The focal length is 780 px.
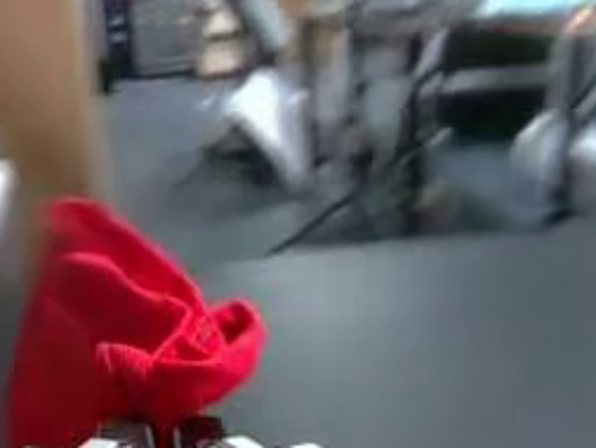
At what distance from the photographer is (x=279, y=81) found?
366.0 cm

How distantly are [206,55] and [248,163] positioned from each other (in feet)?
8.611

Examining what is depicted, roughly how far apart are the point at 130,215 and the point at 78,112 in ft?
7.352

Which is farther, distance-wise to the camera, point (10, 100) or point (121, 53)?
point (121, 53)

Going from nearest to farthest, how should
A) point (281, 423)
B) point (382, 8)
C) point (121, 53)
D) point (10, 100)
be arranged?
point (281, 423)
point (10, 100)
point (382, 8)
point (121, 53)

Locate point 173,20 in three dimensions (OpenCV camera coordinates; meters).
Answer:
(-0.996, -1.621, 6.132)

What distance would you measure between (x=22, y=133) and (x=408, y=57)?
145.9 centimetres

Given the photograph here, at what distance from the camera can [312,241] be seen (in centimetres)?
281.1

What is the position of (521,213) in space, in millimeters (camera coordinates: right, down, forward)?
(797, -37, 3084)

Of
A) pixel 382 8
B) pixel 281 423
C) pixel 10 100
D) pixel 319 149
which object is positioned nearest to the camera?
pixel 281 423

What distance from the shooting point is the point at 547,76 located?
411.1 cm

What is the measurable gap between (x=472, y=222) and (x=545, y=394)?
2.588m

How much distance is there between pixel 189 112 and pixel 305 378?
4608mm

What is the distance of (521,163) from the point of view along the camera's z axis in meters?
3.299

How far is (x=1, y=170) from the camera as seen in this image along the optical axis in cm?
98.9

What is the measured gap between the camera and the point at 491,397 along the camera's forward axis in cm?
47.2

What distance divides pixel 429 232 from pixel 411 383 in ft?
8.029

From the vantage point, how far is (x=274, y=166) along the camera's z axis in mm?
3654

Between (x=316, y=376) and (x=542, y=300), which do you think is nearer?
(x=316, y=376)

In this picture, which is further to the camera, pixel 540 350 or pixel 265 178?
pixel 265 178

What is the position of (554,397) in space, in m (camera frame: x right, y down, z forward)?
(0.141, 0.098, 0.473)

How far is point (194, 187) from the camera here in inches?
139.94

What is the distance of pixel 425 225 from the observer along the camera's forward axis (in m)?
2.987
